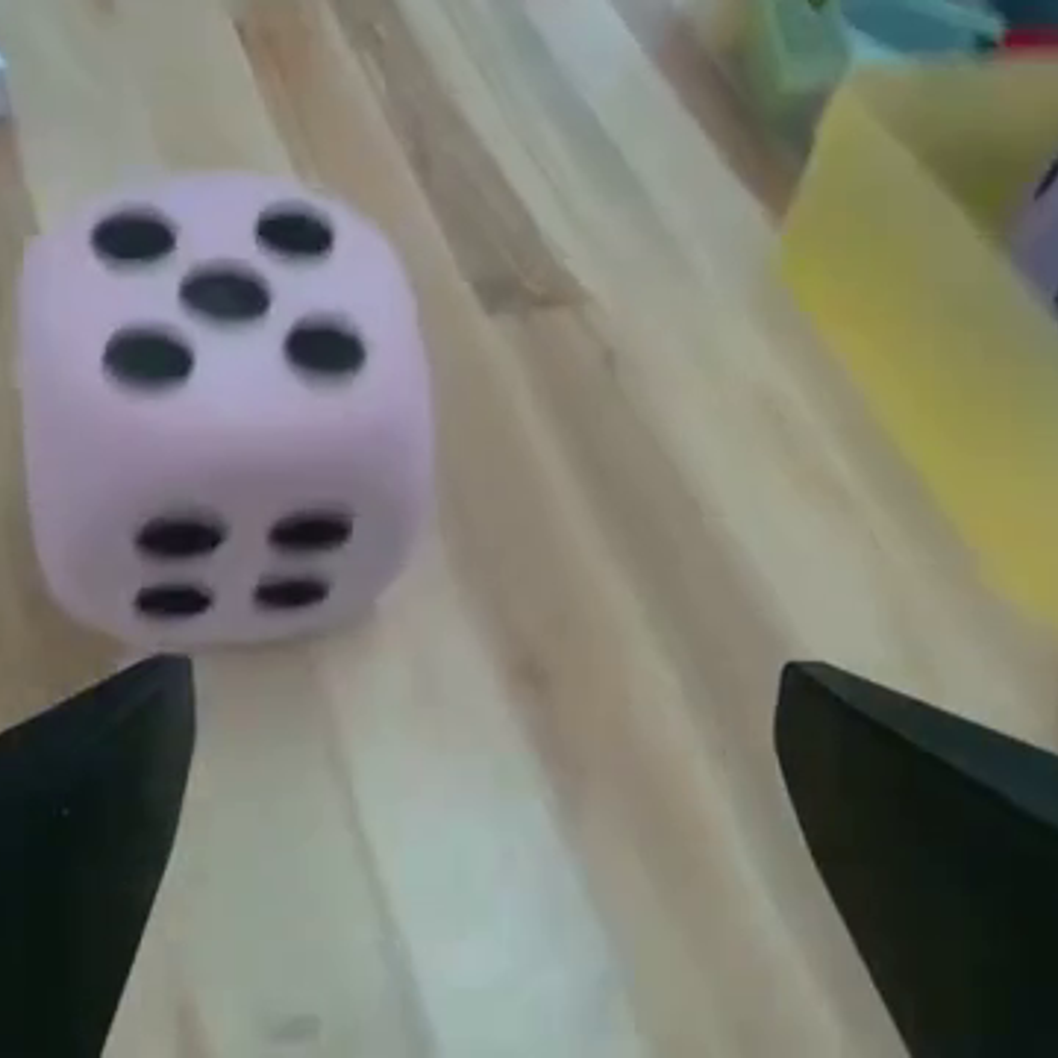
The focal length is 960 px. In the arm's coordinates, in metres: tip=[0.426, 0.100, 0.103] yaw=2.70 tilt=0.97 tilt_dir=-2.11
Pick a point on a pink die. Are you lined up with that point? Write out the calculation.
Pink die: at (227, 392)
Spot straight below the gripper: (374, 926)
Offset right in the picture ~ -0.038 m
Offset up in the picture ~ 0.073 m
Picture right, in the arm's axes = (cos(yaw), sin(yaw)) = (cos(2.70), sin(2.70)) = (-0.904, 0.427)
Picture up, in the arm's axes = (-sin(yaw), cos(yaw)) = (-0.427, -0.904)
Move = offset right * picture right + offset up * picture up = -0.038 * (-0.904, 0.427) + 0.073 * (-0.427, -0.904) = (0.003, -0.082) m
Target = tip + move = (0.426, 0.100) + (0.003, -0.082) = (0.429, 0.018) m
Length of the move = sqrt(0.003**2 + (-0.082)**2) = 0.082 m
Lined up (within 0.02 m)? 0.082 >= 0.02, so no
